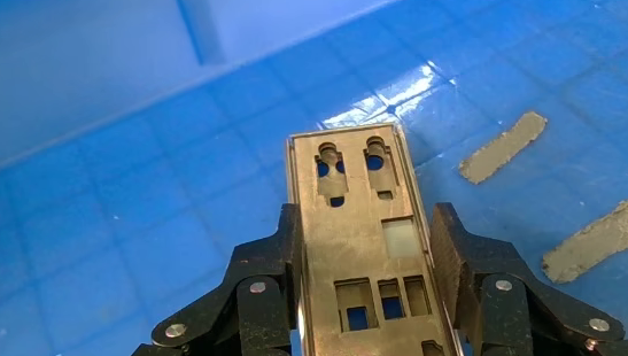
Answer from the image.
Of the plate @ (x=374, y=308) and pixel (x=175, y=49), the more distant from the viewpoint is pixel (x=175, y=49).
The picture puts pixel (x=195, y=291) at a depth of 17.6cm.
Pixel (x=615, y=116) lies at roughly 20.4cm from the camera.
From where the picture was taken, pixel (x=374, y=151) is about 19.2cm away.
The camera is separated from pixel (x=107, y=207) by 20.5cm.
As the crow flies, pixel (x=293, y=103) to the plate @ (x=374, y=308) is 11.2cm.
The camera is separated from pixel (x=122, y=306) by 17.6cm.
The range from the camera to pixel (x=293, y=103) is 23.0cm.
